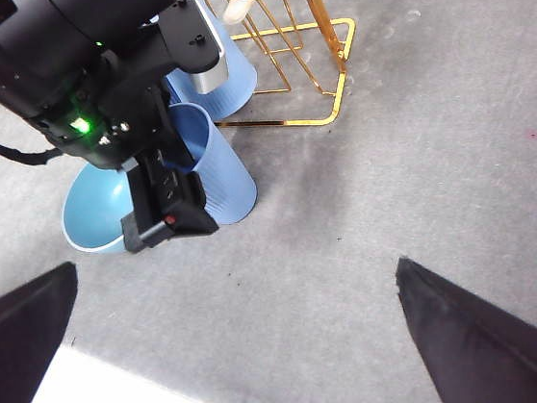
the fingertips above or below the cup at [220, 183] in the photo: Below.
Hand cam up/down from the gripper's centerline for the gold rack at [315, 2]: Up.
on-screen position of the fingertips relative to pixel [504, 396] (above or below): Above.
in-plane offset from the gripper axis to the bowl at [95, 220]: 15.3 cm left and 14.9 cm down.
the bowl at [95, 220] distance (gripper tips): 38.1 cm.
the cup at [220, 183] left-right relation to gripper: Left.
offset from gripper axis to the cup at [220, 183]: 1.3 cm left and 6.4 cm down.
